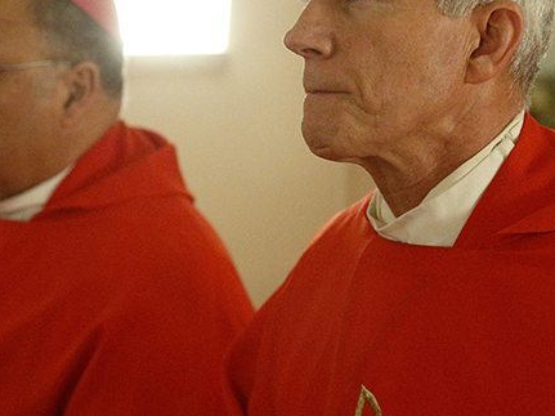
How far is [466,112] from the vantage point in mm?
1973

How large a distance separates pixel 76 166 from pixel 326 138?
1.12 m

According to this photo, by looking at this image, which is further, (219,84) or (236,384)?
(219,84)

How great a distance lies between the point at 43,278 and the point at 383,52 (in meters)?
1.23

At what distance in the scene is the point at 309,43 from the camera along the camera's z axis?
1.95 meters

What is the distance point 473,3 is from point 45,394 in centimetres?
136

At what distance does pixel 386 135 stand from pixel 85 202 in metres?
1.11

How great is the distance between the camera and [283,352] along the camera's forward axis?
2.23m

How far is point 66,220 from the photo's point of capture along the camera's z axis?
2.84 metres

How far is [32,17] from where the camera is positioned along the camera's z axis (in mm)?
2860

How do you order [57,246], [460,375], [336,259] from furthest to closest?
[57,246] > [336,259] > [460,375]

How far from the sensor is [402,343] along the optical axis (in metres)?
1.93

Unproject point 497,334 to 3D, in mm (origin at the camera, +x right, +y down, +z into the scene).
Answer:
(359, 206, 1834)

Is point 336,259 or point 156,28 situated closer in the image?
point 336,259

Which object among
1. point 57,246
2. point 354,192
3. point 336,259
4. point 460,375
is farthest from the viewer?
point 354,192

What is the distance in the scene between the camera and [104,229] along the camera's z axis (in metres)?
2.78

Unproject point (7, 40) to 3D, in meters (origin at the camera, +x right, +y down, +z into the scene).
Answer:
(-0.70, -0.43, 2.83)

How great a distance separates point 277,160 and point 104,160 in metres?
2.22

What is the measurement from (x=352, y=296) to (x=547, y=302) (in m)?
0.40

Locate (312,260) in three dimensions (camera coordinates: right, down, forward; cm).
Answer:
(7, 11, 229)

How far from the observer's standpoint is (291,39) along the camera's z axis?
77.1 inches

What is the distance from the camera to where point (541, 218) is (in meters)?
1.87
